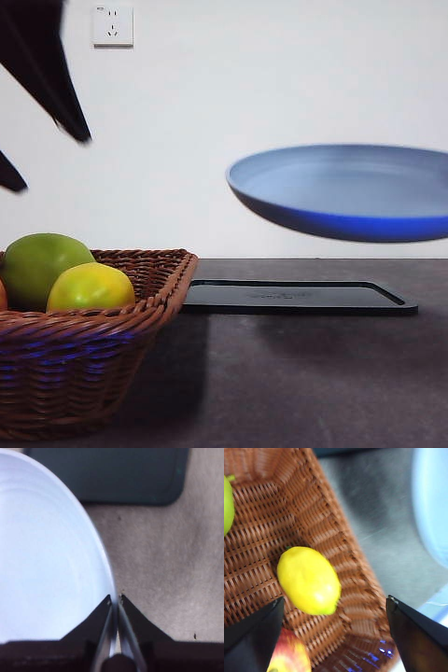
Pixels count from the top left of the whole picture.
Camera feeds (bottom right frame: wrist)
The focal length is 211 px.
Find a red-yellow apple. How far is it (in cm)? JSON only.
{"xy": [290, 653], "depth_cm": 17.5}
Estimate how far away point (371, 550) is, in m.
0.325
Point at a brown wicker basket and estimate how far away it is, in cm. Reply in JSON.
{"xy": [258, 518], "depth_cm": 24.4}
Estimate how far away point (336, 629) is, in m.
0.269
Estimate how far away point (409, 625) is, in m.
0.092
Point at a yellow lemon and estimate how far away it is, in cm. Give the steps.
Location: (309, 580)
Endpoints: (289, 548), (330, 614)
Span in pixels = √((330 - 289)² + (614 - 548)²) = 78 px
Real span ≈ 8.0 cm
Distance = focal length · real span / span in pixels = 211 · 8.0 / 78 = 21.6 cm
